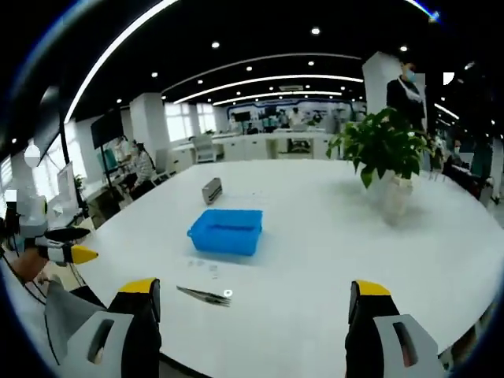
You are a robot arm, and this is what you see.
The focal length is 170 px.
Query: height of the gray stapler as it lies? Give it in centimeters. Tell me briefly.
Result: Its top is 4.4 cm up.
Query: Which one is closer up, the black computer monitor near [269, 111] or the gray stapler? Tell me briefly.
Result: The gray stapler is closer to the camera.
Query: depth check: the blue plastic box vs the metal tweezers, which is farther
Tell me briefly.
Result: The blue plastic box, by depth.
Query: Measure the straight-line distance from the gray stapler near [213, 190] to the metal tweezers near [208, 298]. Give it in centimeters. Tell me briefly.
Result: Just about 38.6 cm.
